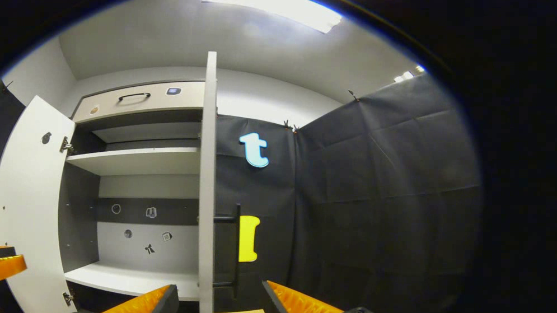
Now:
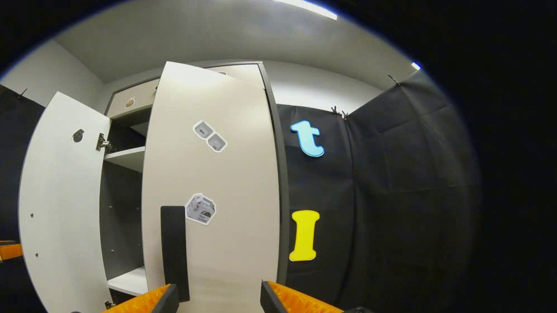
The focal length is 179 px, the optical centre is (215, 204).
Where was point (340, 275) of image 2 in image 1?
[283, 276]
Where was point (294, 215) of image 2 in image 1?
[240, 220]
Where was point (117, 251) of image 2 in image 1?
[72, 246]
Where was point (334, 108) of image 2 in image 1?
[286, 122]
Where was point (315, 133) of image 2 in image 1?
[262, 145]
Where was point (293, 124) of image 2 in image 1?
[242, 135]
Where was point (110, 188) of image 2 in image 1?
[68, 188]
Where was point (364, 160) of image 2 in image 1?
[307, 172]
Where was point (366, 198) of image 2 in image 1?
[307, 206]
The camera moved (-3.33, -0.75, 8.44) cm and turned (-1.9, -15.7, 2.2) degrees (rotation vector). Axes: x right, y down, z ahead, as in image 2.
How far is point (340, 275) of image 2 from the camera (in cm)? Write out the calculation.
Same point in image 1: (283, 276)
Lens distortion: too large to triangulate
Estimated depth: about 93.5 cm
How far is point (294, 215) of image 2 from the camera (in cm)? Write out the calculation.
Same point in image 1: (240, 220)
Lens distortion: small
With the camera's turn undone = (240, 220) rotated by (1.9, 15.7, -2.2) degrees = (294, 213)
Disparity in y = 213 - 215 = -2 px, too small to triangulate
Estimated depth: about 103.1 cm
